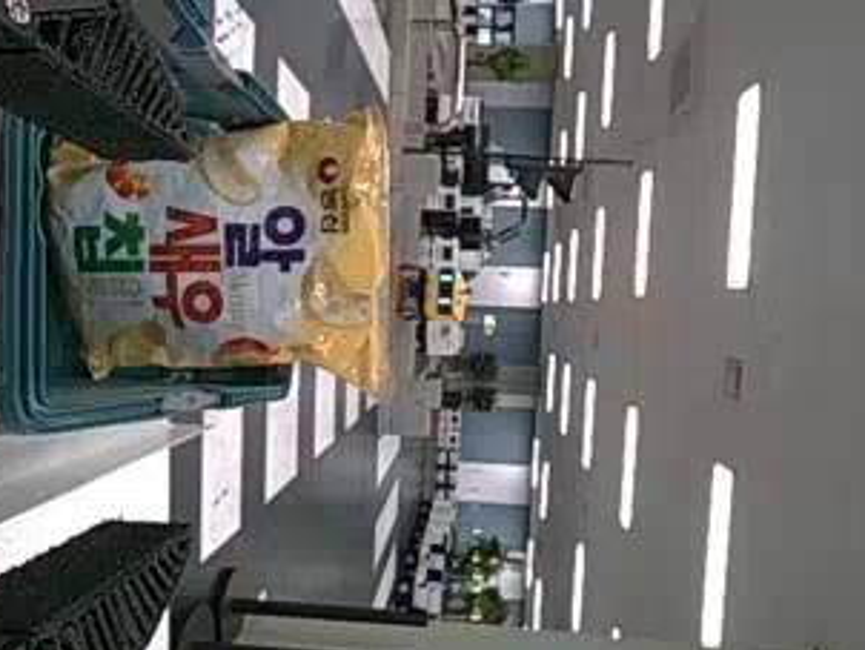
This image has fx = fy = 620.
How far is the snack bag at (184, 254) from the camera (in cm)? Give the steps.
Physical size ≈ 21.4 cm
Edge pixels: (62, 257), (385, 250)
Size in pixels = √((385 − 62)² + (257 − 250)²) = 323 px
Depth = focal length × physical size / size in pixels = 620 × 21.4 / 323 = 41.1 cm
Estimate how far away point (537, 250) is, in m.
13.047
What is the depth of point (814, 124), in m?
3.167
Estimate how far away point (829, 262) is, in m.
2.964
